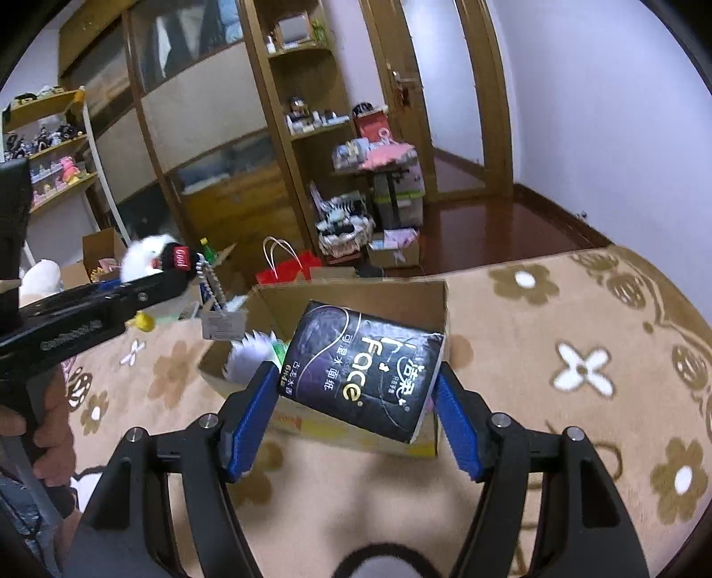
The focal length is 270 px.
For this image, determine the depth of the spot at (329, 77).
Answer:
43 inches
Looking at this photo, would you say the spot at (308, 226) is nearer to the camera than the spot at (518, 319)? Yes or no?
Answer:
No
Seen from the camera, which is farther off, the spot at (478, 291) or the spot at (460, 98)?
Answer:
The spot at (460, 98)
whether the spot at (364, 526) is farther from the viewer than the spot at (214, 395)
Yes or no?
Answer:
No
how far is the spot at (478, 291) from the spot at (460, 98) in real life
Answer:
72 inches
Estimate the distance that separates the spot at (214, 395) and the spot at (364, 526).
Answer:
11 inches
